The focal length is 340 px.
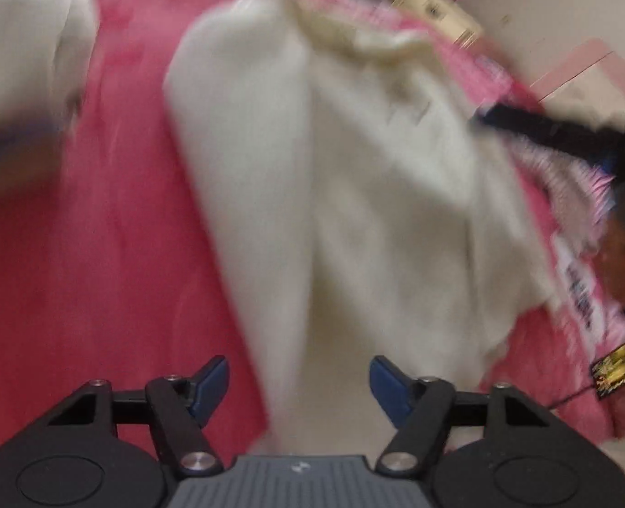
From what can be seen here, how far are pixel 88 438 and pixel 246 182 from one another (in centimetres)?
16.0

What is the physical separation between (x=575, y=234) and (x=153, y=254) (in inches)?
28.36

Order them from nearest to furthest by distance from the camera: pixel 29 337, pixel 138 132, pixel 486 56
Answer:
pixel 29 337 < pixel 138 132 < pixel 486 56

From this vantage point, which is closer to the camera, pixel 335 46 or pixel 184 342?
pixel 184 342

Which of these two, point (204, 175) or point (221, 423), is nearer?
point (221, 423)

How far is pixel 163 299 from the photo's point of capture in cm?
17.8

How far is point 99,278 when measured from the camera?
0.542 ft

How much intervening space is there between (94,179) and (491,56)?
158.2 cm

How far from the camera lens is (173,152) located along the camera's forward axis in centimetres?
22.4

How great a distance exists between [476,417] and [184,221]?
19.1cm

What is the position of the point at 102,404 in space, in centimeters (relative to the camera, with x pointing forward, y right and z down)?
(7.2, -5.6, 3.9)

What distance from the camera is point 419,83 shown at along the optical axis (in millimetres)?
405

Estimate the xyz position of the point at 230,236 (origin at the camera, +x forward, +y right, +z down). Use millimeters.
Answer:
(186, -45, -10)

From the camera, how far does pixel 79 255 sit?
16.4 centimetres

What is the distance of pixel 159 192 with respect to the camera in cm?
20.6

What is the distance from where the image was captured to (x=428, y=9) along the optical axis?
121.2 centimetres

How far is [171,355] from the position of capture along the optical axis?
16.7 cm

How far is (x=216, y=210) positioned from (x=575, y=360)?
523mm

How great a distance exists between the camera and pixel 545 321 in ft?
1.193

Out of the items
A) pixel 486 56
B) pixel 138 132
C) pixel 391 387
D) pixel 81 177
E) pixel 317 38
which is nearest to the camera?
pixel 391 387

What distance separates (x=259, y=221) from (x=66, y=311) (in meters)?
0.120

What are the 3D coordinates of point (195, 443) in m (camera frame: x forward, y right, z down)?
(0.063, -0.025, 0.041)
